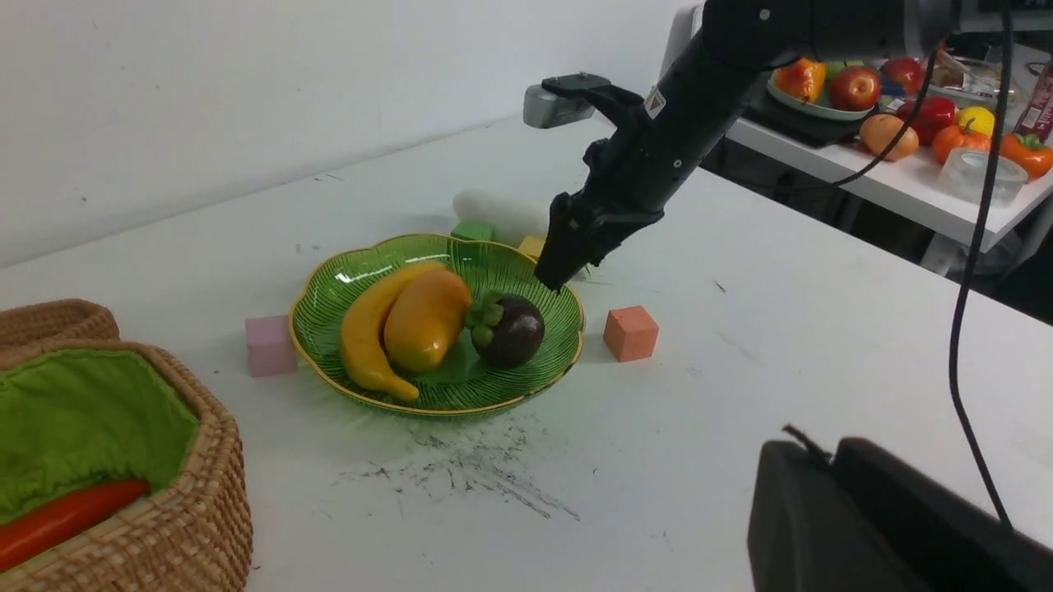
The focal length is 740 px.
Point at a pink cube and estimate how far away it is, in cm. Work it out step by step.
Location: (272, 352)
Endpoints: (268, 317), (273, 374)
Apparent size = √((273 − 268)² + (374 − 317)²) = 57 px
Real size ≈ 4.6 cm
Distance from the camera = focal length × real size / apparent size = 740 × 4.6 / 57 = 59.7 cm
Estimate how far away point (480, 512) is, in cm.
52.7
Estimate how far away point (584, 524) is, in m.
0.528
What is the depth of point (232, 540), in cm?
41.0
